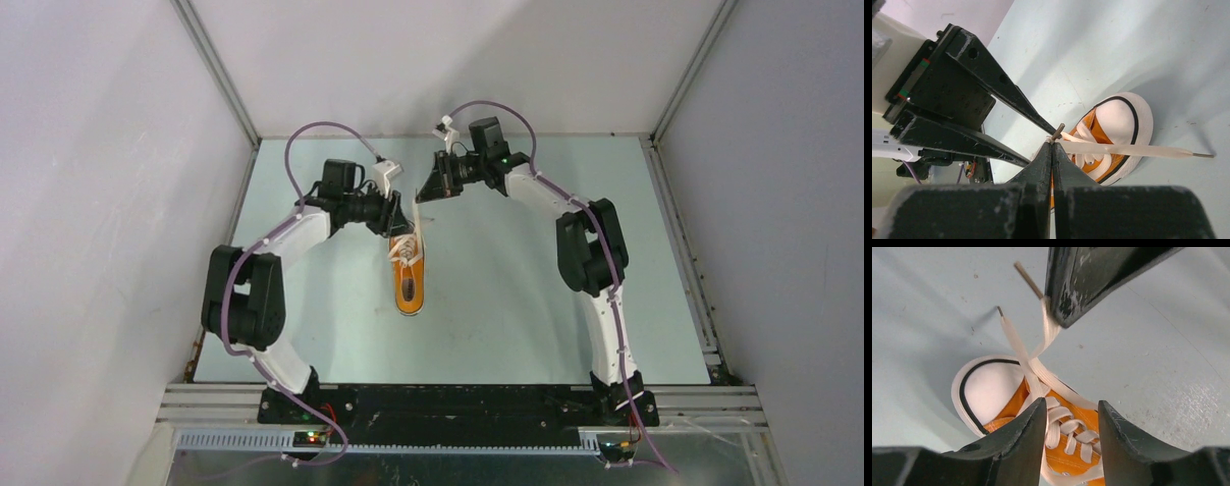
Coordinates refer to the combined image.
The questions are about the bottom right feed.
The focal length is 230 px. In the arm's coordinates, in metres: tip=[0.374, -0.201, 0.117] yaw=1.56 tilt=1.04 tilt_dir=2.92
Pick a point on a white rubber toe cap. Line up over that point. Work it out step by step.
White rubber toe cap: at (989, 389)
Where the gripper would land: (1036, 404)
Error right in the image ~ -0.049 m
Error up in the image ~ 0.011 m
Image right, in the arm's axes = (cos(yaw), sin(yaw)) = (cos(1.56), sin(1.56)) = (0.011, 1.000)
Image up, in the arm's axes = (-sin(yaw), cos(yaw)) = (-1.000, 0.011)
Move = error right * image right + error up * image up = -0.049 * (0.011, 1.000) + 0.011 * (-1.000, 0.011) = (-0.012, -0.049) m
New position = tip + move = (0.374, -0.201) + (-0.012, -0.049) = (0.362, -0.250) m
Length of the move = sqrt((-0.012)**2 + (-0.049)**2) = 0.050 m
Lined up before the move (within 0.02 m)? 0.050 >= 0.02, so no
